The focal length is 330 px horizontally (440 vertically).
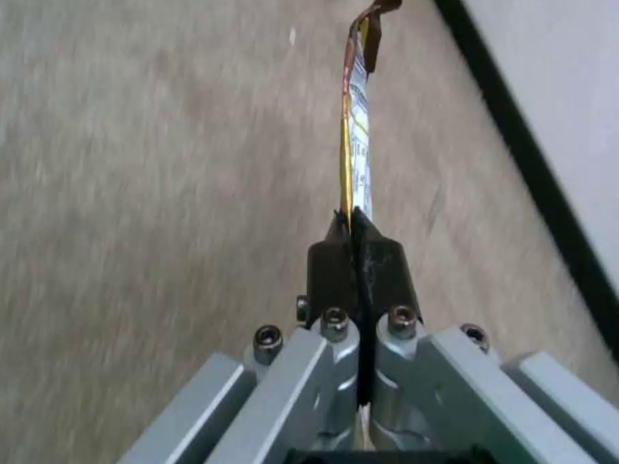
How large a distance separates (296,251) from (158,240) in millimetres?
92

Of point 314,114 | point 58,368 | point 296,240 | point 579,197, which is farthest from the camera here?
point 579,197

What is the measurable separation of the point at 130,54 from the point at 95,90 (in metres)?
0.035

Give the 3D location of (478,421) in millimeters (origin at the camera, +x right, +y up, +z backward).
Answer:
(34, -29, -66)

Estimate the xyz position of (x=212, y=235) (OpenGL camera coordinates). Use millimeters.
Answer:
(-60, -2, -206)

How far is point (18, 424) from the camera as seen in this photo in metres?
0.129

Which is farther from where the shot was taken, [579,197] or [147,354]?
[579,197]

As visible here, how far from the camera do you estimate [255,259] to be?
21.7 centimetres

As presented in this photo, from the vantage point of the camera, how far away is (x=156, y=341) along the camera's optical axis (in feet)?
0.548

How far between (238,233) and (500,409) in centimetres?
17.8

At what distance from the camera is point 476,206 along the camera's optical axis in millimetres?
463

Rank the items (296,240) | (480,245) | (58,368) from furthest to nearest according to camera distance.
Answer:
(480,245) > (296,240) > (58,368)

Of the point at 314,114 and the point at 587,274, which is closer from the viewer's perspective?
the point at 314,114

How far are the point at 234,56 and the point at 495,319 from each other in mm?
351

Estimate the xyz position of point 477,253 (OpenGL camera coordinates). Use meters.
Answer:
(0.212, -0.021, -0.412)

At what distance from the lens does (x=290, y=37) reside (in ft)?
1.106

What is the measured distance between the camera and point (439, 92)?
0.534 meters

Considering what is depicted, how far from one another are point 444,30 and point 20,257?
73.0cm

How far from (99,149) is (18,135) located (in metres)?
0.033

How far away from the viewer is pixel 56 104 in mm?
180

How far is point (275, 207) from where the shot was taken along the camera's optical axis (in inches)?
9.60

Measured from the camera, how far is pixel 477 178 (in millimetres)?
499

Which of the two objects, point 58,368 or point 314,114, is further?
point 314,114
